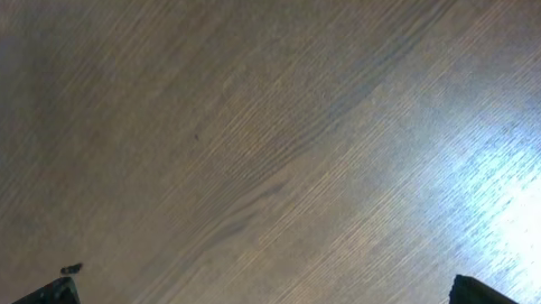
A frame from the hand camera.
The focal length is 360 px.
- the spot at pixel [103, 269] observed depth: 34.0 cm
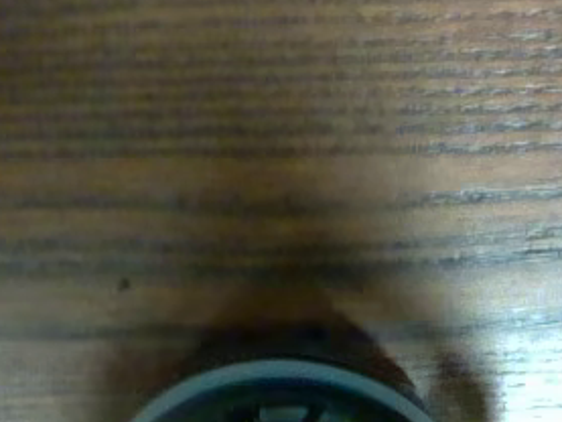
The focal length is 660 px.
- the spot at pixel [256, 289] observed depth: 10.3 cm
